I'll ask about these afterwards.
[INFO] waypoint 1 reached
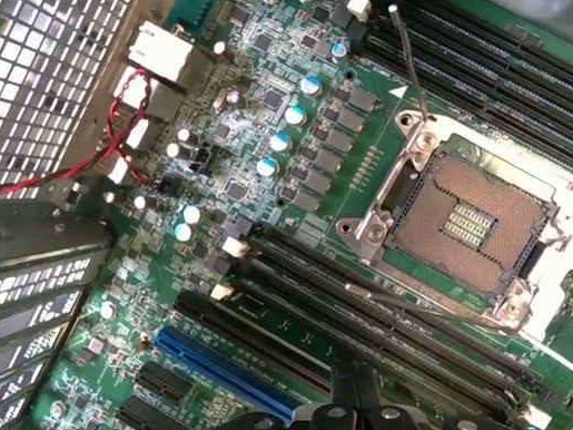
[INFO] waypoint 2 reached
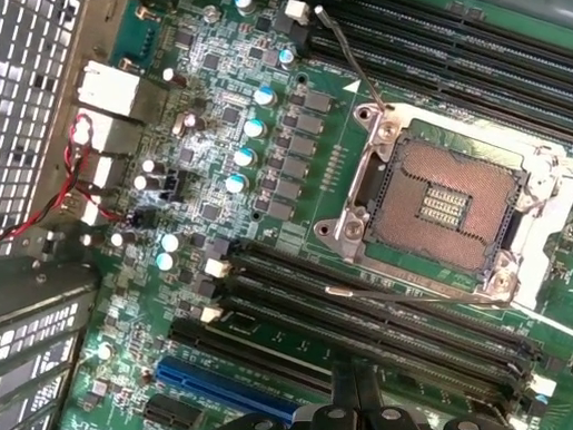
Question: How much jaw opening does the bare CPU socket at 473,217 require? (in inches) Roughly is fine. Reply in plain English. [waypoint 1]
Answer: The bare CPU socket at 473,217 measures 2 in across.

